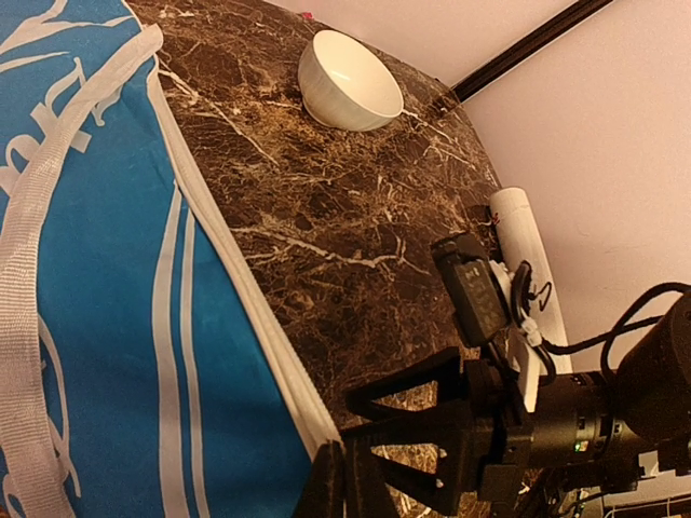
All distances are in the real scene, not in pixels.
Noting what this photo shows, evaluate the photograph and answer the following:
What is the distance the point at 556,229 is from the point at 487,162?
194mm

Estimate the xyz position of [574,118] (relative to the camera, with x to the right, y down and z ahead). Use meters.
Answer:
(0.478, -0.285, 0.599)

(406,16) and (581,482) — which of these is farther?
(406,16)

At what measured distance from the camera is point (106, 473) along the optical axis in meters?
0.14

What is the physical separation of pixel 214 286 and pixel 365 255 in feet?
0.50

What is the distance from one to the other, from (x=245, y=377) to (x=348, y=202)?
7.66 inches

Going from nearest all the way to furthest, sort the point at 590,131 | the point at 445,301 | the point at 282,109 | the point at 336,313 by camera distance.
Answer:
1. the point at 336,313
2. the point at 282,109
3. the point at 445,301
4. the point at 590,131

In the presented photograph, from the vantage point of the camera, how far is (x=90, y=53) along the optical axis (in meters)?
0.21

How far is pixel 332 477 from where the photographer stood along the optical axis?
0.237 ft

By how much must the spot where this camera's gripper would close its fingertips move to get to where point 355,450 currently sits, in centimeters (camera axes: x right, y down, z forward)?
(0.2, -0.7, -0.9)

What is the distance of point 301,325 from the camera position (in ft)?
0.87

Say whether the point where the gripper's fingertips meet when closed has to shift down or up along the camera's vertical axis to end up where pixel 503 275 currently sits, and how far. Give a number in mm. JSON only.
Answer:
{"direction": "up", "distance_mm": 47}

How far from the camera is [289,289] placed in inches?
10.62

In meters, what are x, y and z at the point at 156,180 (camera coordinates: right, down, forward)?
(-0.120, -0.053, 0.223)

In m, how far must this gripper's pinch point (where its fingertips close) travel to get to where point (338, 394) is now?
0.17

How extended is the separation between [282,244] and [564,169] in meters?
0.63

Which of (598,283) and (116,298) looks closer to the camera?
(116,298)

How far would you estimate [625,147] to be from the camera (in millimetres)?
527

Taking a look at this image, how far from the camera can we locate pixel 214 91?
0.962ft

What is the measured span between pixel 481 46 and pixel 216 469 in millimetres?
815

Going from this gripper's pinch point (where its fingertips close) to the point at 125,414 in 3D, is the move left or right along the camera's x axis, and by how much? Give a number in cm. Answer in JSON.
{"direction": "left", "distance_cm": 11.4}

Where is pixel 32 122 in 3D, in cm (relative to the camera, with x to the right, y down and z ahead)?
(-19.0, -8.6, 16.6)

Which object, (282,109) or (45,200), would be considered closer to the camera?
(45,200)

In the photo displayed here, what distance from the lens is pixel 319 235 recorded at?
1.012ft

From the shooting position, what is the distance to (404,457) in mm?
275

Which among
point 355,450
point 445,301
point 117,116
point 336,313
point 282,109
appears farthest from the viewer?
point 445,301

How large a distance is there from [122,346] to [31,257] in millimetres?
72
